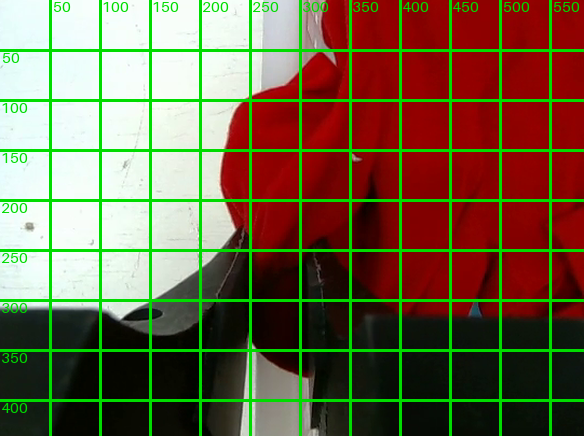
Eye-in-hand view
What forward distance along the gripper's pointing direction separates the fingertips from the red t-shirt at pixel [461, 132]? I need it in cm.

approximately 4.0 cm

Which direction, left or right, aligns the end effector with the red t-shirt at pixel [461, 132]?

right

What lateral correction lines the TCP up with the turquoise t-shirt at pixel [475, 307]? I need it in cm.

8.3 cm to the right

